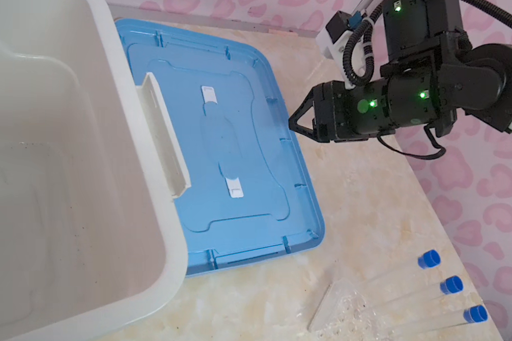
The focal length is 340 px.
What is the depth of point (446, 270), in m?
0.63
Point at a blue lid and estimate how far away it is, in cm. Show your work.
Position in the image: (250, 216)
Edges: (193, 32), (259, 260)
Size in the image = sqrt((259 - 193)^2 + (260 - 32)^2) = 237 px
Actual size ≈ 33.3 cm
Distance from the camera = focal length * actual size / size in the image = 340 * 33.3 / 237 = 47.8 cm
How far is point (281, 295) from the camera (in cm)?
42.5
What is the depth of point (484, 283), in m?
0.71
